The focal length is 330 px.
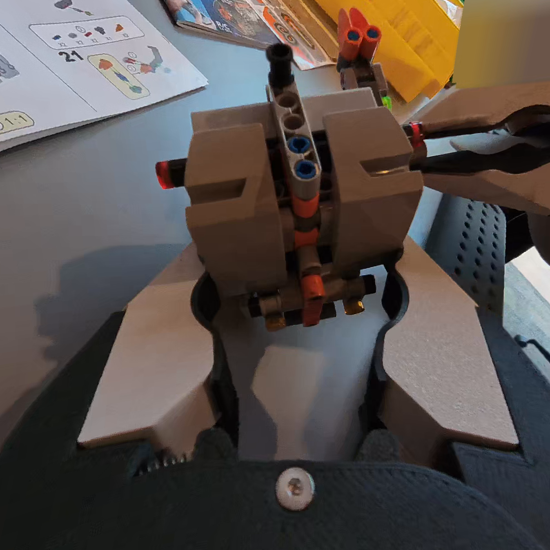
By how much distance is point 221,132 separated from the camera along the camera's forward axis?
9.0 cm

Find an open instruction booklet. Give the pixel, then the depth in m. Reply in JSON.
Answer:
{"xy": [40, 37], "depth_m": 0.192}

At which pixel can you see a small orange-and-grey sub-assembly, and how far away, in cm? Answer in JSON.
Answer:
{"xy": [360, 54], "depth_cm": 10.6}

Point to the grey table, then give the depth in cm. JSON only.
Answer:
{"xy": [18, 270], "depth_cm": 14.5}

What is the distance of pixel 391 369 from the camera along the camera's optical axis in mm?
72

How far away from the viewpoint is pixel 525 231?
0.523 meters

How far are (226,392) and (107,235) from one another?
0.393 ft

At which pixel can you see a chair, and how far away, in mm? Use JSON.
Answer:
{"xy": [464, 270], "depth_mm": 293}

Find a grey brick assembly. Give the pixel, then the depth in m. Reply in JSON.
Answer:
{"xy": [235, 206], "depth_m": 0.083}

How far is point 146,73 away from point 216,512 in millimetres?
253

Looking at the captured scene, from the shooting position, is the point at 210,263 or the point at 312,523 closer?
the point at 312,523

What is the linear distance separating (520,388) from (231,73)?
0.297 m

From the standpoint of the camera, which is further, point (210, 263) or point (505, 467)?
point (210, 263)

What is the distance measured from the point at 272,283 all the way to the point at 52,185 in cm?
12.7

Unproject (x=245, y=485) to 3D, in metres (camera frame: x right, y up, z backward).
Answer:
(-0.004, -0.032, -0.053)

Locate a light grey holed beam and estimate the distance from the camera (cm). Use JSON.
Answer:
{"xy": [294, 139], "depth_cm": 8.0}

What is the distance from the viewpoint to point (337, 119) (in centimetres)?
8.6

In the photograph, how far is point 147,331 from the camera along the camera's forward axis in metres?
0.087

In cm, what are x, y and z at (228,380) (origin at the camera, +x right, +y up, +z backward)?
(-1.1, -2.6, -8.5)

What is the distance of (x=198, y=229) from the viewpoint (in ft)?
0.278

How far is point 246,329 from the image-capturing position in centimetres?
18.4

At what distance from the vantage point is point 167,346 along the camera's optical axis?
0.083 meters
